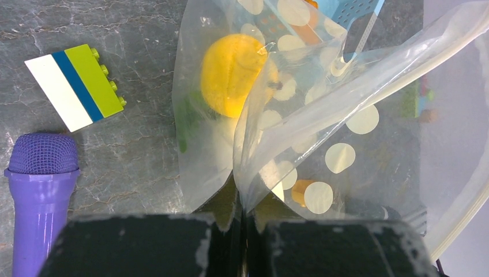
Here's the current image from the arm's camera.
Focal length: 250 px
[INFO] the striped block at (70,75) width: 0.054 m
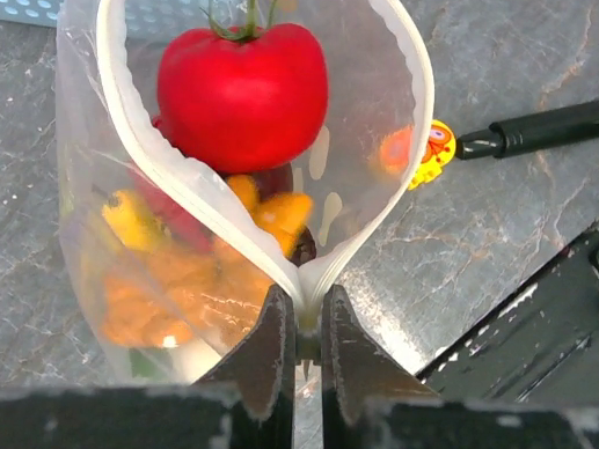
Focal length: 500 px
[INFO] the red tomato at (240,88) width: 0.077 m
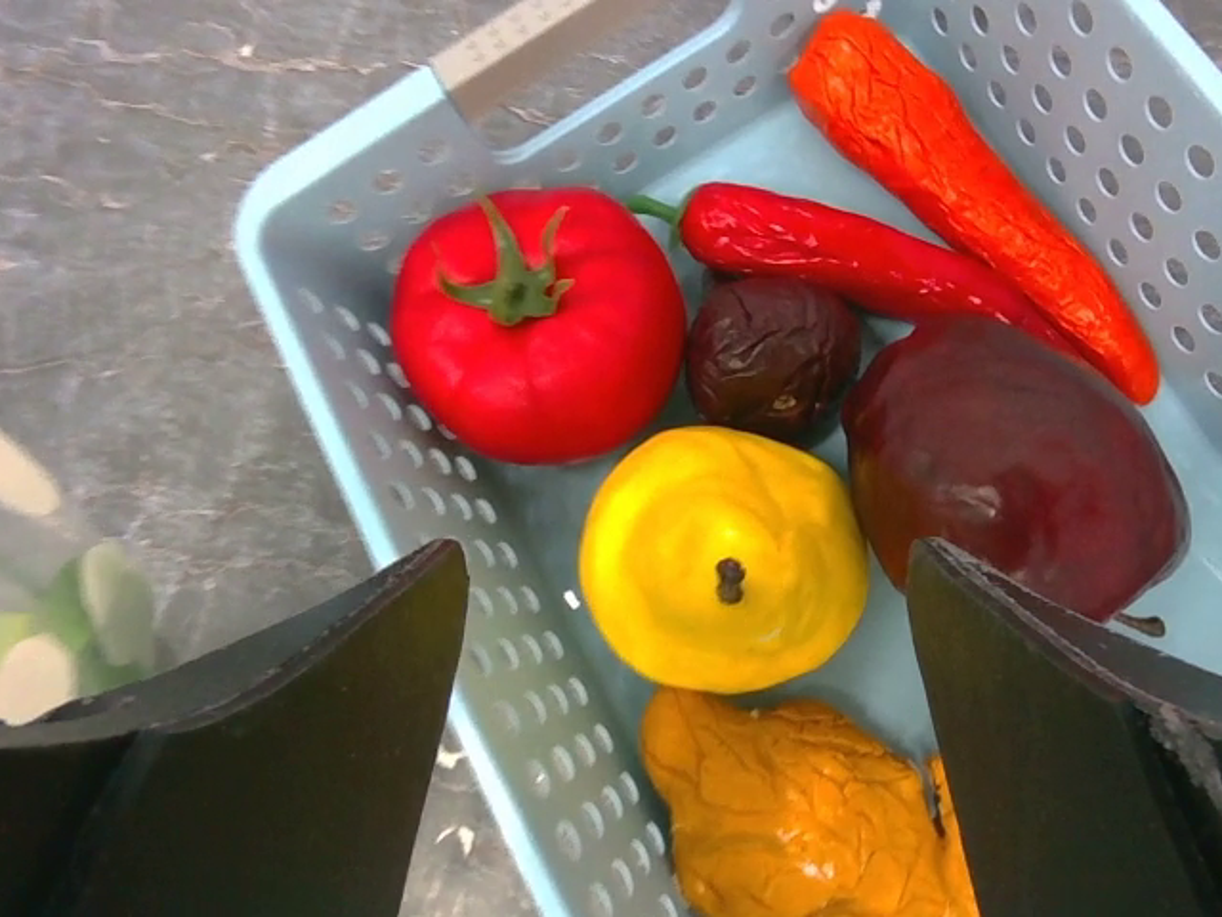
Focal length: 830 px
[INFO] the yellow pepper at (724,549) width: 0.072 m
